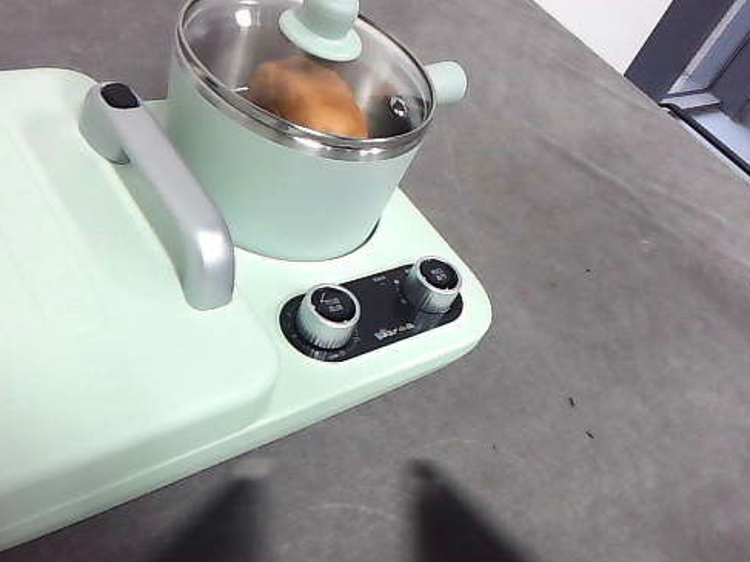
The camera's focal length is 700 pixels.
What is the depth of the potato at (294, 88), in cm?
42.5
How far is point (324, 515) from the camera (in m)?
0.387
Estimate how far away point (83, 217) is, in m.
0.352
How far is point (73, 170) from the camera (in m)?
0.372
